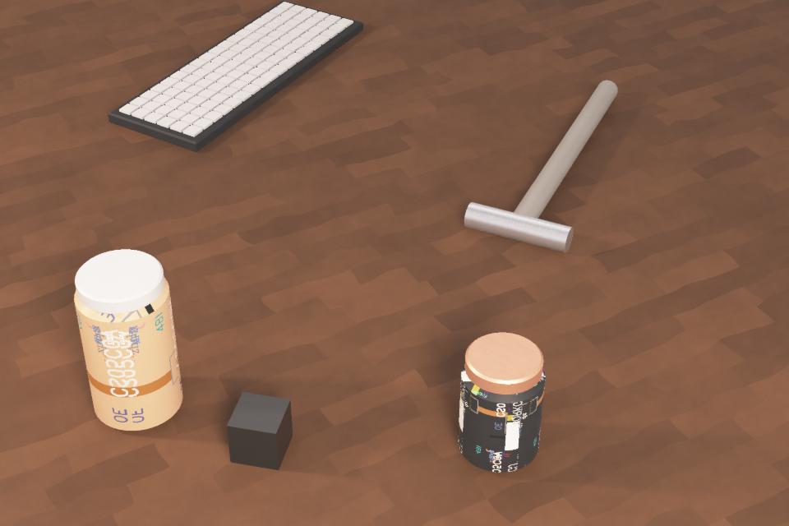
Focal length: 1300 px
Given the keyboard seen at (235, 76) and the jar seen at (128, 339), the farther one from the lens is the keyboard.
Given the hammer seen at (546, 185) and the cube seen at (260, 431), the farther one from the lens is the hammer.
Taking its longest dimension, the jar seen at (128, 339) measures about 0.16 meters.
